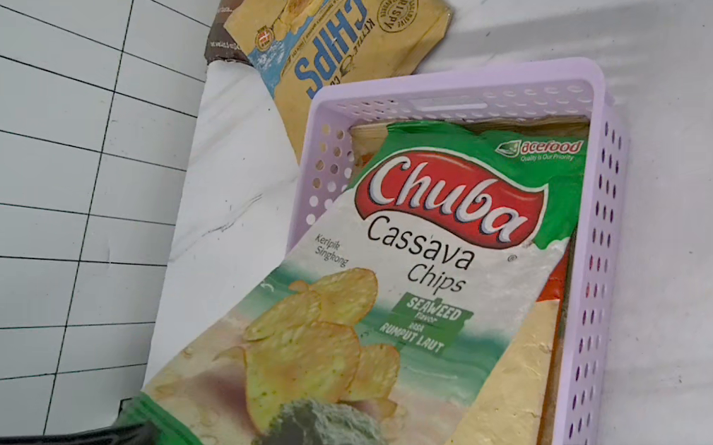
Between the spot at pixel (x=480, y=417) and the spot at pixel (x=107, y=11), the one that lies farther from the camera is the spot at pixel (x=107, y=11).
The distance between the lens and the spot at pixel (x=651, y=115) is 11.1 in.
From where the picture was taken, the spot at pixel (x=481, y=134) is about 13.0 in away.
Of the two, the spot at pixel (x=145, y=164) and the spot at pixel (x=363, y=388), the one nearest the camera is the spot at pixel (x=363, y=388).
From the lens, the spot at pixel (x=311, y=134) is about 16.5 in away.
